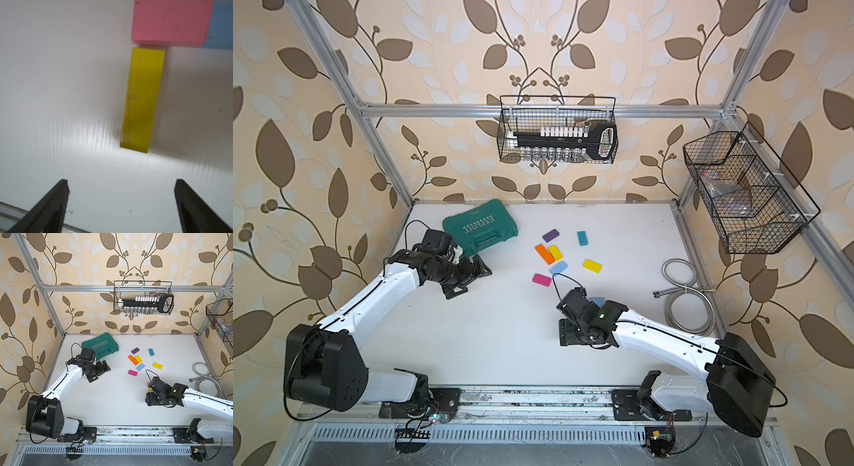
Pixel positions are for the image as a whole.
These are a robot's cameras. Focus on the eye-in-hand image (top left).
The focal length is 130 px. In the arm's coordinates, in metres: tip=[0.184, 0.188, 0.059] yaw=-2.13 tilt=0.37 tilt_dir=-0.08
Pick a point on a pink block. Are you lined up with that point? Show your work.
Pink block: at (171, 23)
Spot straight below the gripper: (128, 157)
Gap right in the picture ≈ 0.035 m
Gap up in the picture ≈ 0.119 m
Picture right, in the arm's axes = (cos(yaw), sin(yaw)) = (cos(-2.13), sin(-2.13)) = (-0.531, -0.848)
Picture up, in the arm's axes = (-sin(yaw), cos(yaw)) = (0.848, -0.531)
Move = gap right · picture right + gap up · picture up = 0.035 · (-0.531, -0.848) + 0.119 · (0.848, -0.531) = (0.082, -0.093) m
New position = tip + move = (0.184, 0.188) + (0.082, -0.093) = (0.266, 0.095) m
Length of the move = √(0.082² + (-0.093)²) = 0.124 m
Lined up (within 0.02 m)? 0.124 ≥ 0.02, so no
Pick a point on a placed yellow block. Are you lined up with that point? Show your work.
Placed yellow block: at (142, 98)
Spot straight below the gripper: (128, 157)
Gap right in the picture ≈ 0.015 m
Gap up in the picture ≈ 0.061 m
Picture right, in the arm's axes = (cos(yaw), sin(yaw)) = (cos(-2.13), sin(-2.13)) = (-0.531, -0.848)
Picture up, in the arm's axes = (-sin(yaw), cos(yaw)) = (0.848, -0.531)
Move = gap right · picture right + gap up · picture up = 0.015 · (-0.531, -0.848) + 0.061 · (0.848, -0.531) = (0.044, -0.045) m
New position = tip + move = (0.184, 0.188) + (0.044, -0.045) = (0.228, 0.143) m
Length of the move = √(0.044² + (-0.045)²) = 0.063 m
Lined up (within 0.02 m)? 0.063 ≥ 0.02, so no
